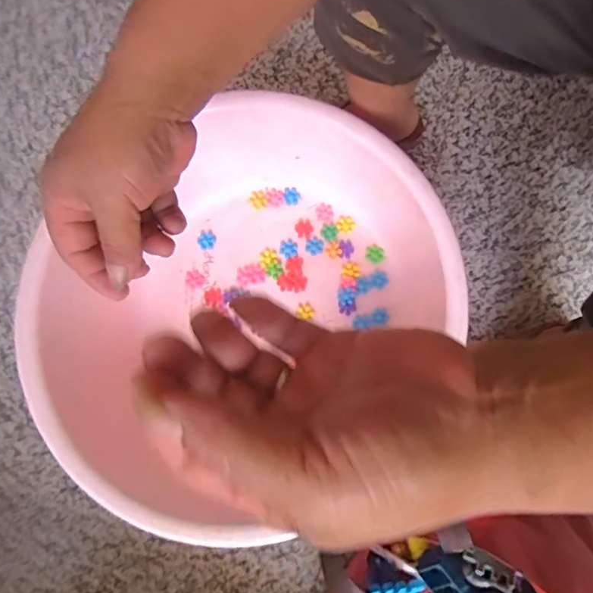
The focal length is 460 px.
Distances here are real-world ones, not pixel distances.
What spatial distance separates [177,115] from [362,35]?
0.210 metres

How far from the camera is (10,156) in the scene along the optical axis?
31.48 inches

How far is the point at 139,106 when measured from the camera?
0.249 metres

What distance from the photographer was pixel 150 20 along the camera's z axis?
24.1 cm

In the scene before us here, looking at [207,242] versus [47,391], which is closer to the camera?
[47,391]

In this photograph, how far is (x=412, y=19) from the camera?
0.351 meters

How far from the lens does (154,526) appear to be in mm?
544

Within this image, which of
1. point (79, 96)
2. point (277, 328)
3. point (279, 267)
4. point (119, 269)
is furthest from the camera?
point (79, 96)

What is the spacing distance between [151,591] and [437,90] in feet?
2.718

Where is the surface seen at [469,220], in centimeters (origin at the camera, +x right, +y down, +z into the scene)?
(26.6, -11.7, 65.9)

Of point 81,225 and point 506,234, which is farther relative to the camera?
point 506,234

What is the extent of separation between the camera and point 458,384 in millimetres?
151

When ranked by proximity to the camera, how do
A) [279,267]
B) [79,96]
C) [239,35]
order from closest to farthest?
[239,35]
[279,267]
[79,96]

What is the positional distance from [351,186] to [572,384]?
57.5 centimetres

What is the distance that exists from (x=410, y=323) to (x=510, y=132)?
33.9 centimetres

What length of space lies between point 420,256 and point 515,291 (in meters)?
0.150

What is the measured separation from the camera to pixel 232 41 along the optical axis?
10.57 inches

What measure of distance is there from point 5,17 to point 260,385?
36.99 inches

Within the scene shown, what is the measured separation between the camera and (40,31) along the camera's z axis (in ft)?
2.694

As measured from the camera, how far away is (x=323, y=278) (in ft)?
2.234

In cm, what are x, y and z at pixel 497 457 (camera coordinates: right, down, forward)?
(6.4, 4.9, 14.1)

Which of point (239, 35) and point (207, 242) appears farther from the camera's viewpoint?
point (207, 242)

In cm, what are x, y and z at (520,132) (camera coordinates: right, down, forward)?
(35.3, -25.9, 65.5)
